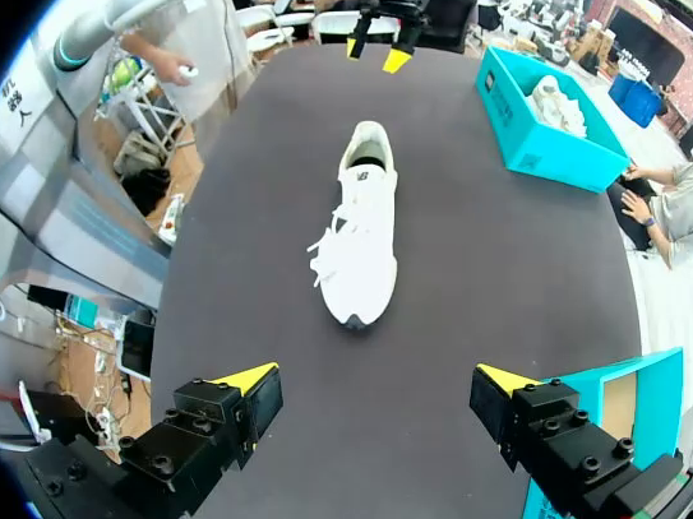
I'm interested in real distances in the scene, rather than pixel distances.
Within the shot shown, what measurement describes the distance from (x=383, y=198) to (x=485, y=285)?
20.5 cm

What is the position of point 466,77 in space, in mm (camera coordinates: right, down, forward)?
(335, -553, 605)

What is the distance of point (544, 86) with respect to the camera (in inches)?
18.00

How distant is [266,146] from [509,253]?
0.52 meters

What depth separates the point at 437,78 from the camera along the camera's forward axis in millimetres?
599

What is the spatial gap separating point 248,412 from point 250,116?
0.67m

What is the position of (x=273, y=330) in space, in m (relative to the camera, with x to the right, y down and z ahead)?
(-0.107, 0.102, 0.372)

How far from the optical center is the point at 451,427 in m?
0.30

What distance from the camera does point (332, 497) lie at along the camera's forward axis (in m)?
0.27

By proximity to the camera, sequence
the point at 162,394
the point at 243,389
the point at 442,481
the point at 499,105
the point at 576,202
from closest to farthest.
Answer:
the point at 243,389, the point at 442,481, the point at 162,394, the point at 576,202, the point at 499,105

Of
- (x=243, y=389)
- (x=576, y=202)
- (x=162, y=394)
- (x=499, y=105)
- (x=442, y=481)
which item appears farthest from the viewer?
(x=499, y=105)

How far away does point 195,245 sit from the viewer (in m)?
0.44

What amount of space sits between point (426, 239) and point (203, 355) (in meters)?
0.40

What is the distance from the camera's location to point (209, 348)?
1.202 ft

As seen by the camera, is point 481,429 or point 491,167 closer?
point 481,429

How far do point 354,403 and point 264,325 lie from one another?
0.17 m

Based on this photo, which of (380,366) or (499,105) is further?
(499,105)

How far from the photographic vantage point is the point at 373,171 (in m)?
0.35

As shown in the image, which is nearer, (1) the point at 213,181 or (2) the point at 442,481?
(2) the point at 442,481

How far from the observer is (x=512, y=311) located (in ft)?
1.16

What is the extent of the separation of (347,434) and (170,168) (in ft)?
6.86

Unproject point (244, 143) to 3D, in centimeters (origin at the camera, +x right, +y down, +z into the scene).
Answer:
(-23.2, -25.7, 52.9)

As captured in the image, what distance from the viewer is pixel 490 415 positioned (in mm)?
81
